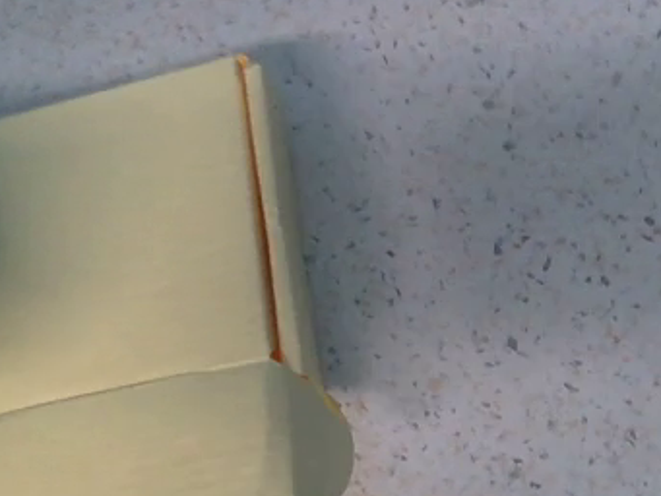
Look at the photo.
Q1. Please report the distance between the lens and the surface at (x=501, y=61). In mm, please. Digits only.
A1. 270

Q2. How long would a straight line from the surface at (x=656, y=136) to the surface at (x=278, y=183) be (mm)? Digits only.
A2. 126

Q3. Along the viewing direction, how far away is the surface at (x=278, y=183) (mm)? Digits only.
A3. 233

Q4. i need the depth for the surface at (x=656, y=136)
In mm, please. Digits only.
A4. 251

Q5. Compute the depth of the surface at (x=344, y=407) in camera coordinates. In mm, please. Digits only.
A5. 243

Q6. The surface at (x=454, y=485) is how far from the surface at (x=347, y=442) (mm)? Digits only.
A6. 36

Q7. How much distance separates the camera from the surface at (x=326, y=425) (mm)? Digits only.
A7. 210

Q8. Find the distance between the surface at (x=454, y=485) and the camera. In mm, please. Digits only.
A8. 229

